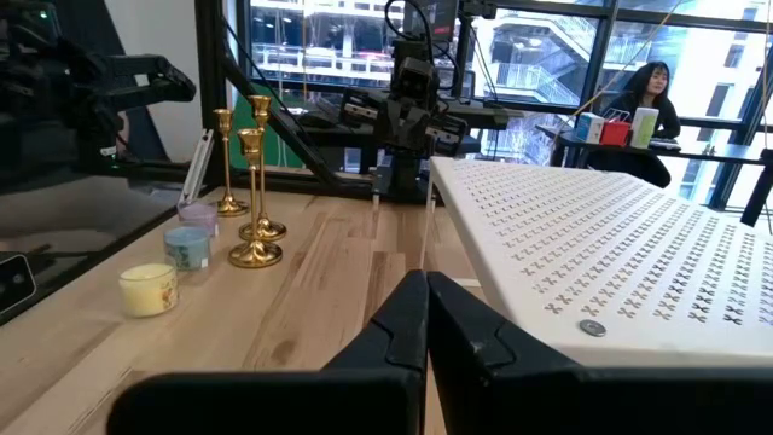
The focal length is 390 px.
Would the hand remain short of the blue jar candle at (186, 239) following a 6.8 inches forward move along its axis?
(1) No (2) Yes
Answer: 2
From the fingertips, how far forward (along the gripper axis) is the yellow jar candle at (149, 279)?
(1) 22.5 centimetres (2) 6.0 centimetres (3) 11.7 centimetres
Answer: 1
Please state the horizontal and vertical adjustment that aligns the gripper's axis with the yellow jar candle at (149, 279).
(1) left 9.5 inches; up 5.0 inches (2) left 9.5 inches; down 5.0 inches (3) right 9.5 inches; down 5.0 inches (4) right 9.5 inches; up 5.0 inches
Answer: 2
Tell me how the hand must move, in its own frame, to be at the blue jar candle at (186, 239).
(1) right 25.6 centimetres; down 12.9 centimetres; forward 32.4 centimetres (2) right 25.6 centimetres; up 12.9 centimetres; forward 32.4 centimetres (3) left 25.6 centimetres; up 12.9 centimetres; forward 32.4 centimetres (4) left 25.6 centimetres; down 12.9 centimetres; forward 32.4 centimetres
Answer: 4
